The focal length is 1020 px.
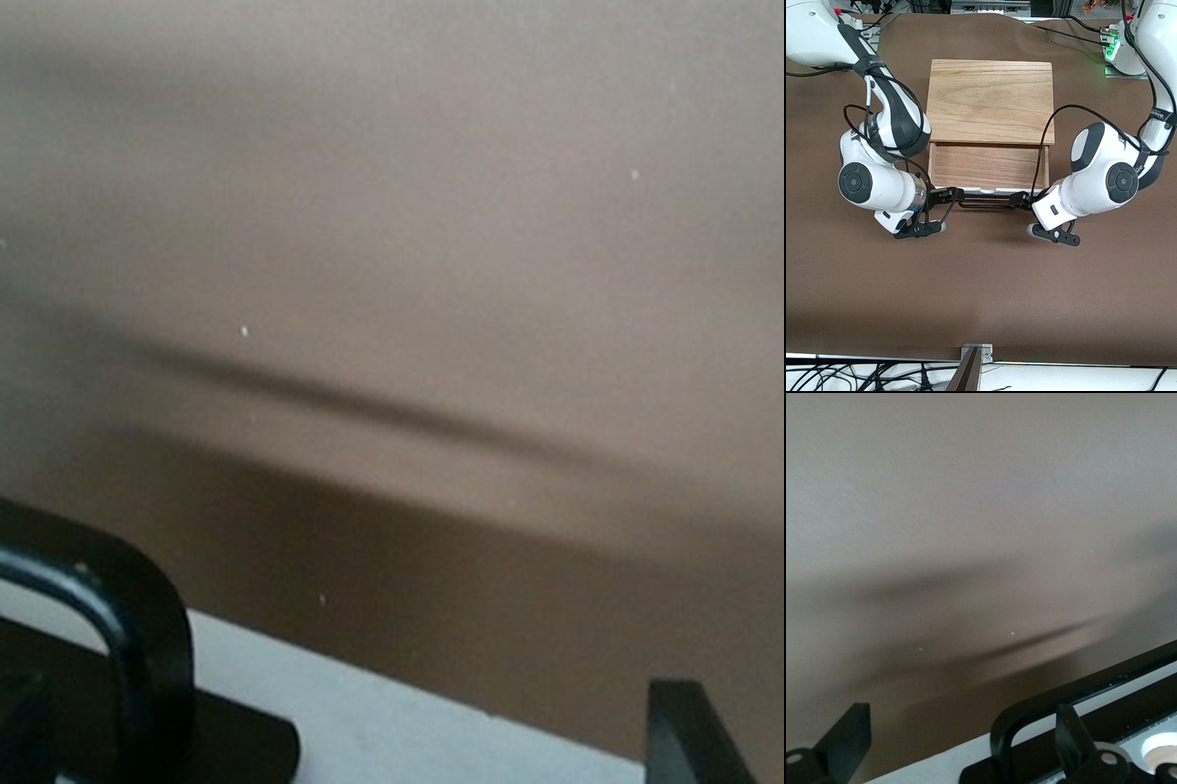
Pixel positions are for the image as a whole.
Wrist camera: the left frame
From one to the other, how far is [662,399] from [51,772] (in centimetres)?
17.3

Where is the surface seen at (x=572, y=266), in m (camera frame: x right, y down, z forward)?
(0.047, -0.033, 0.263)

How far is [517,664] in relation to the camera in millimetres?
309

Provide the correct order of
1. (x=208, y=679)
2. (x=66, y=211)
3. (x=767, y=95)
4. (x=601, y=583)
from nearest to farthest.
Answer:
(x=208, y=679)
(x=767, y=95)
(x=601, y=583)
(x=66, y=211)

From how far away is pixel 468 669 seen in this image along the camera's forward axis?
1.042 feet

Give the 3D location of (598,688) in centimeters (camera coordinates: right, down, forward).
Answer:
(6.1, 8.7, 30.1)

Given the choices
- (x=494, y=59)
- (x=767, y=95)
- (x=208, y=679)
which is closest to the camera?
(x=208, y=679)

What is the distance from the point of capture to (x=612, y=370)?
0.268 metres

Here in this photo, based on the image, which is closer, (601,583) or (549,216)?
(549,216)

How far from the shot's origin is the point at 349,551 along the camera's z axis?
321 mm

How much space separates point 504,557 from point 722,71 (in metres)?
0.147

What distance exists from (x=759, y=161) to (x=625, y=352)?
0.194 ft

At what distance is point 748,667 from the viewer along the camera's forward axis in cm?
27.9

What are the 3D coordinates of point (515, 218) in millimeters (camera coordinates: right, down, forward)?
(33, -46, 265)

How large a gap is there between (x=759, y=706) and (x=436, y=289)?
0.146 metres

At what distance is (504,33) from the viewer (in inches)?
9.88

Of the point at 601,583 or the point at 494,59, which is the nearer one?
the point at 494,59

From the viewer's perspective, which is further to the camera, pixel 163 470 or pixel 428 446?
pixel 163 470

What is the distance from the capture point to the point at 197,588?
0.352 metres

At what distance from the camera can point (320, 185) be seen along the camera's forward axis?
28.5 cm

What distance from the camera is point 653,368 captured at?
26.3 cm

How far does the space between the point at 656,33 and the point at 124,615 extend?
17.8 cm

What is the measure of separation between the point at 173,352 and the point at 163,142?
66 millimetres
